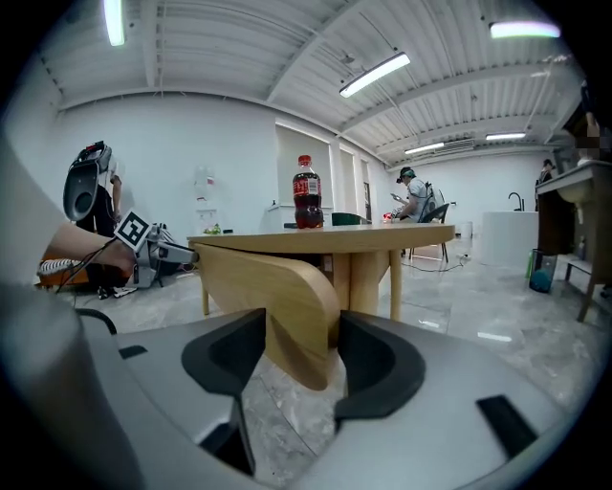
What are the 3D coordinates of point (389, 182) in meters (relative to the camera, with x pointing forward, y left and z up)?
(4.879, -3.332, 2.239)

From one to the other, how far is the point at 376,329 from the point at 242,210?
222.7 centimetres

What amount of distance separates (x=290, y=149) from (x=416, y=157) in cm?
454.6

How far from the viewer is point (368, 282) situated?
151 mm

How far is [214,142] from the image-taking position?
5.603 ft

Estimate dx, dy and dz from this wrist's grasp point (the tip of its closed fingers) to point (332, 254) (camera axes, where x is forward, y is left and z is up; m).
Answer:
(0.028, -0.034, 0.040)

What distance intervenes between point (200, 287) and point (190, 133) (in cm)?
212.4

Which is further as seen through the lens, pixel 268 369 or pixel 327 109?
pixel 327 109

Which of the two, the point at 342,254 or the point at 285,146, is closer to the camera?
the point at 342,254

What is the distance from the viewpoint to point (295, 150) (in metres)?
2.675

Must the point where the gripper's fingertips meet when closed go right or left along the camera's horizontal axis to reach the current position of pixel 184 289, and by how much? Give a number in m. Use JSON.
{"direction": "left", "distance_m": 1.038}

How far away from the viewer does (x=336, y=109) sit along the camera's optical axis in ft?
7.985

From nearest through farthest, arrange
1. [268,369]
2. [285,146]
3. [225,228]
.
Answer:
[268,369], [225,228], [285,146]

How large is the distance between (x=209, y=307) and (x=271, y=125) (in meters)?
2.918

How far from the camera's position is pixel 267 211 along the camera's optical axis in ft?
7.222

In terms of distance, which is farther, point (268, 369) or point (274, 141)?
point (274, 141)

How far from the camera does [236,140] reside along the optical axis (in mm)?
1899

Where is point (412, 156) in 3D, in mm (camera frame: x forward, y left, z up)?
(3975, -3871, 2970)

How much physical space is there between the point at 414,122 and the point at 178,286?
536.5cm

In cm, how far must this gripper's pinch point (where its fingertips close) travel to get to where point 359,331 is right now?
5.2

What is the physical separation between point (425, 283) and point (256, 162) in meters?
2.622

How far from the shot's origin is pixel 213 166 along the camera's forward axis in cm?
174.5

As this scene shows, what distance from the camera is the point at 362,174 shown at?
4.219 meters

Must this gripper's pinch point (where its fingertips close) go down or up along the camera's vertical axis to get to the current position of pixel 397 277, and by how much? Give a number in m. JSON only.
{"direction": "down", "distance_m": 0.061}

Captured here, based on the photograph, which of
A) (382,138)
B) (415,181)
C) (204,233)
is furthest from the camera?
(382,138)

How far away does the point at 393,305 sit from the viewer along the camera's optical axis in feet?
1.378

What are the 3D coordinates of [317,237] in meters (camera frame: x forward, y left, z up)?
(0.099, -0.010, 0.002)
